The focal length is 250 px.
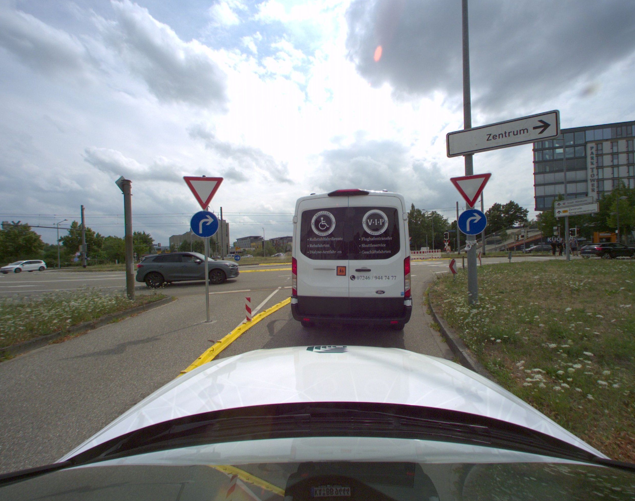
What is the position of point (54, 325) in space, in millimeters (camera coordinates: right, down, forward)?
(-5048, 1422, 4855)

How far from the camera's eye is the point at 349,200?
4042mm

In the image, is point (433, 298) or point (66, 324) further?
point (433, 298)

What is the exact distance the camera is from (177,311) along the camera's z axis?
21.7ft

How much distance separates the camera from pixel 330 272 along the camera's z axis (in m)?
3.99

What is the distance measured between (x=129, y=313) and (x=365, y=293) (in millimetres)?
6001

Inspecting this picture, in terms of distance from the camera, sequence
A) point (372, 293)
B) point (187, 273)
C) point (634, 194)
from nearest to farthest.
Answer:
point (372, 293) → point (187, 273) → point (634, 194)

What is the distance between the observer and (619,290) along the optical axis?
6.01 meters

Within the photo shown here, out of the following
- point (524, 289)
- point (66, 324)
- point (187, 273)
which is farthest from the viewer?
point (187, 273)

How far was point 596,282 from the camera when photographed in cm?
823

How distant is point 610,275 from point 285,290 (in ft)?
42.8

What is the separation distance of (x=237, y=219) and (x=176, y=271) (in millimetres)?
7713

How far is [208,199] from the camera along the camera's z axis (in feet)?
18.3

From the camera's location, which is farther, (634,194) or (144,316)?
(634,194)

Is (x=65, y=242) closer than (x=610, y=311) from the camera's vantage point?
No

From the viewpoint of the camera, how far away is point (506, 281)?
9.08 m

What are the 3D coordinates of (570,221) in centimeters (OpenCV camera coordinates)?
(4746, -532, 4508)

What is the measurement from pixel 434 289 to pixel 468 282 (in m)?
2.16

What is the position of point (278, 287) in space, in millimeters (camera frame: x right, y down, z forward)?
(-1646, 1544, 10482)

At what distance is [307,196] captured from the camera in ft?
13.9

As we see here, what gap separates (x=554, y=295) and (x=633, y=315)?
199cm

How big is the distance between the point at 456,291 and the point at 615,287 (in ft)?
16.5

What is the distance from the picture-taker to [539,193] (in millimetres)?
59652
